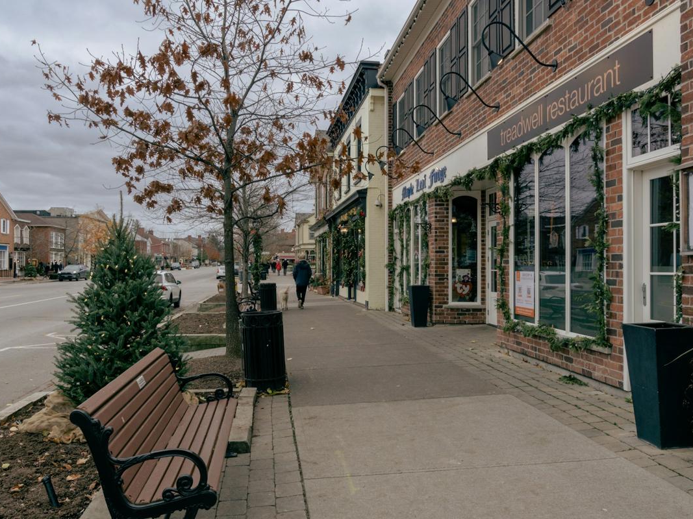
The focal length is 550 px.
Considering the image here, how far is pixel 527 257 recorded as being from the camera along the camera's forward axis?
26.3 ft

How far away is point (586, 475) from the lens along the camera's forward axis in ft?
12.6

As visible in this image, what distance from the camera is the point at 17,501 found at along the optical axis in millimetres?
3566

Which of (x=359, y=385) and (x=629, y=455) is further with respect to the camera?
(x=359, y=385)

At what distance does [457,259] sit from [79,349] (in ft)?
28.6

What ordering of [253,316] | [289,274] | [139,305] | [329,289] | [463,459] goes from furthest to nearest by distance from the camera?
1. [289,274]
2. [329,289]
3. [253,316]
4. [139,305]
5. [463,459]

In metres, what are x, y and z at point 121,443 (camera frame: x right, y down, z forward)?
(-1.19, 0.98, 2.88)

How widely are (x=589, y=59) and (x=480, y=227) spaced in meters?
5.90

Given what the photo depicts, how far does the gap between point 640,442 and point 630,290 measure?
180 centimetres

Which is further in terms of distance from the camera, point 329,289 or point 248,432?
point 329,289

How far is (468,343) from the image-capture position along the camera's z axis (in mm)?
9640

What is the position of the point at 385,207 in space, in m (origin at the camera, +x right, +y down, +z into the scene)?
(1.21, -1.60, 17.05)

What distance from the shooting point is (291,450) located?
4.54 metres

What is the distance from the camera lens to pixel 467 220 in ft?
40.0

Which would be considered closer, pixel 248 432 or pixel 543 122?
pixel 248 432

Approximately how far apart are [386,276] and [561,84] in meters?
10.4

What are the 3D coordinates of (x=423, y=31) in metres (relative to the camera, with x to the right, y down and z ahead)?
(1.86, -5.50, 13.21)

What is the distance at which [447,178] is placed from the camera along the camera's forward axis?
37.3 ft

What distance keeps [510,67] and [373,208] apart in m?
9.34

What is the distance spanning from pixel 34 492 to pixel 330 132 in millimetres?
18225

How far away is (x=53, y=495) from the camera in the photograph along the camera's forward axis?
3507mm

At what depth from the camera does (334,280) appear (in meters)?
25.4

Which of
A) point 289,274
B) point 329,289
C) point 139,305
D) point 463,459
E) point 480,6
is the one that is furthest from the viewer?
point 289,274
